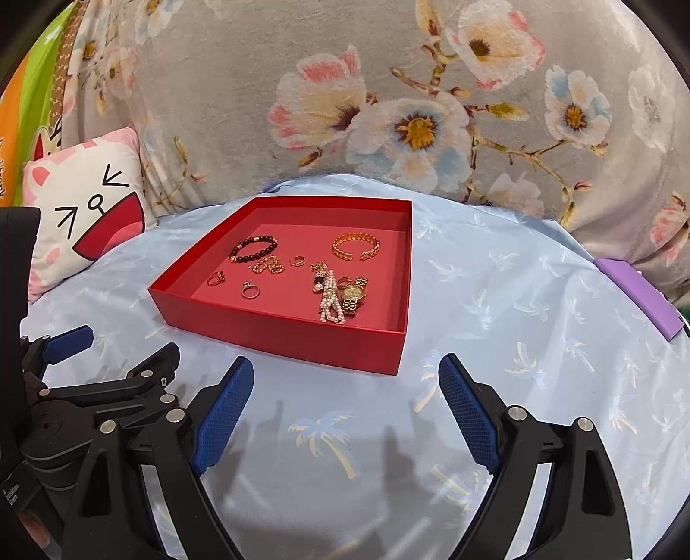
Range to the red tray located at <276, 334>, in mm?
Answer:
192 mm
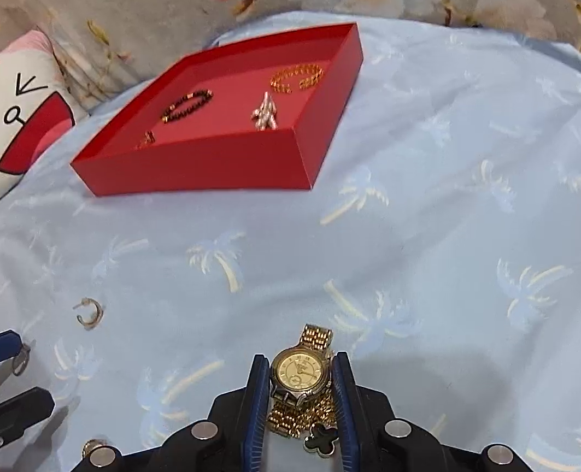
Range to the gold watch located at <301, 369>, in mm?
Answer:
119 mm
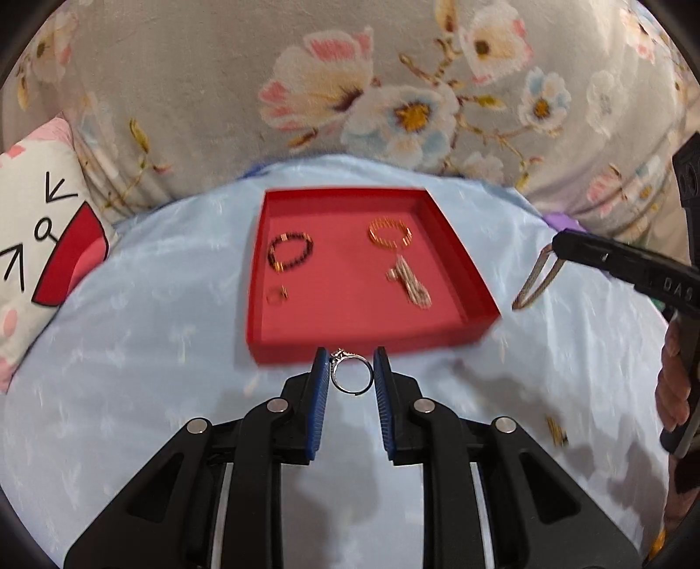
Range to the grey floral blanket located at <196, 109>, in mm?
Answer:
303 mm
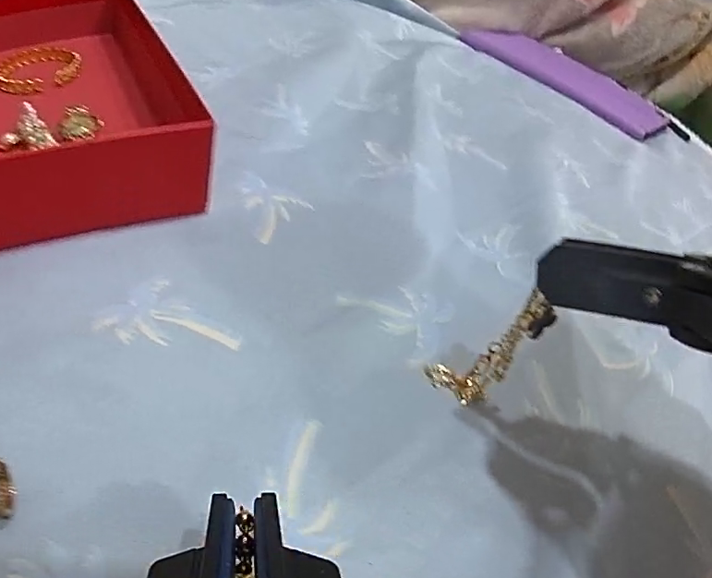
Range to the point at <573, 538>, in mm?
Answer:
166 mm
